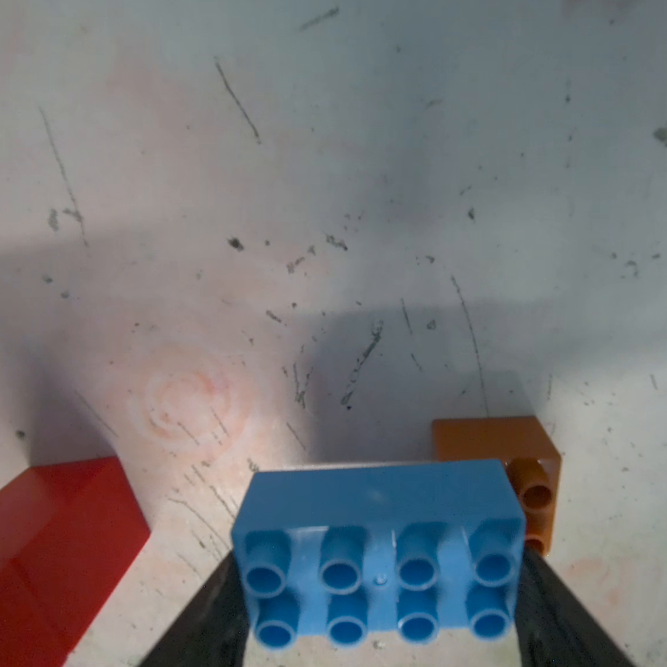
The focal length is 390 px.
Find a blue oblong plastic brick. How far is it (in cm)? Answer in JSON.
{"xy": [388, 546], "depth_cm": 8.2}
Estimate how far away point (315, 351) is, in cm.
11.5
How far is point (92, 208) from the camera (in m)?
0.104
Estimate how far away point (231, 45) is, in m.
0.091
